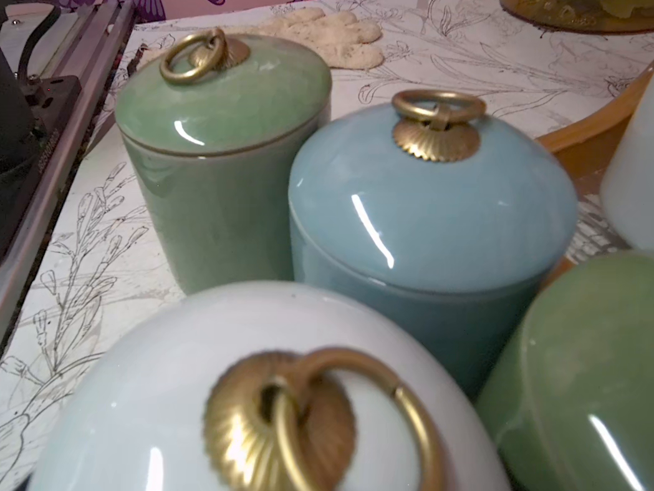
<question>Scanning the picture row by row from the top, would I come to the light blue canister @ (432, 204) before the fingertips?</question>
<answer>Yes.</answer>
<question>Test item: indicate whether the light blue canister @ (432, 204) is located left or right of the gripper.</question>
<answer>Confirmed: right.</answer>
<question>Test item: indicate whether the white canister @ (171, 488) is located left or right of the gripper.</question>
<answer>Confirmed: left.</answer>
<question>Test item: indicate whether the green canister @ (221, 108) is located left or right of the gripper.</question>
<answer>Confirmed: left.</answer>
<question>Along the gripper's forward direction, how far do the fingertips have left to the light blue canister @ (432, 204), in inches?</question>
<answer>Looks like 1.1 inches.</answer>
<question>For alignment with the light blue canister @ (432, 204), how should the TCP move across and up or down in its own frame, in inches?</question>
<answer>You'd move 1.5 inches right and 1.8 inches up.</answer>
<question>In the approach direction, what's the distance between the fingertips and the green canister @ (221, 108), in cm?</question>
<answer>7.0 centimetres more.</answer>
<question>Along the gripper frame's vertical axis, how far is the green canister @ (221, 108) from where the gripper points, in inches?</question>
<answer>You'd move 2.2 inches up.</answer>
